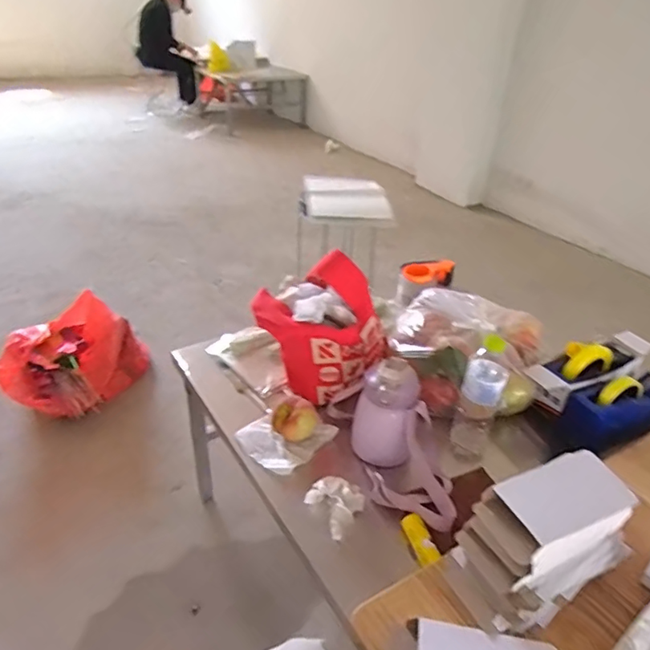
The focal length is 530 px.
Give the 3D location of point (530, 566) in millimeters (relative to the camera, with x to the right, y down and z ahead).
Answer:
(220, 259, 564)

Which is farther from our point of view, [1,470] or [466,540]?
[1,470]

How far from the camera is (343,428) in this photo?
0.966 m

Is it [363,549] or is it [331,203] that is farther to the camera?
[331,203]

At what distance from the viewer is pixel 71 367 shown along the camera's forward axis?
70.07 inches

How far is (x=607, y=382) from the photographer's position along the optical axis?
3.053 feet

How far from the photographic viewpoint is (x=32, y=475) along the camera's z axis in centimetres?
139.0

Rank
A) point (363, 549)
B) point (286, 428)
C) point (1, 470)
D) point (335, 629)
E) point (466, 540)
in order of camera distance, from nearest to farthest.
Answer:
point (466, 540)
point (363, 549)
point (286, 428)
point (335, 629)
point (1, 470)

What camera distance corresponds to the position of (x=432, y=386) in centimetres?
99.1

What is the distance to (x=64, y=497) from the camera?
4.318ft

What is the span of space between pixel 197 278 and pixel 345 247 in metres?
0.637

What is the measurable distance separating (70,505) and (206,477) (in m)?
0.332

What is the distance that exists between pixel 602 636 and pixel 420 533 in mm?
244

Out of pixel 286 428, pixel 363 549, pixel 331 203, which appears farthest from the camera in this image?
pixel 331 203

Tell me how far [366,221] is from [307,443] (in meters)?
1.104

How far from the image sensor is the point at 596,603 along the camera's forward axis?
66.3 cm

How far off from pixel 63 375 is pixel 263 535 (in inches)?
36.49

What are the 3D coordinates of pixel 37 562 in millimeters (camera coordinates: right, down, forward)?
(-651, 538, 1193)

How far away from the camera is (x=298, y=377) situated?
39.81 inches

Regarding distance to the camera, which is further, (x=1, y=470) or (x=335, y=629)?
(x=1, y=470)

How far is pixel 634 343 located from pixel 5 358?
1.656 meters

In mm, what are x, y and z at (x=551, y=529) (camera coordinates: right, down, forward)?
(247, 222, 574)

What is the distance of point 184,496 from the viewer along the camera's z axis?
54.06 inches
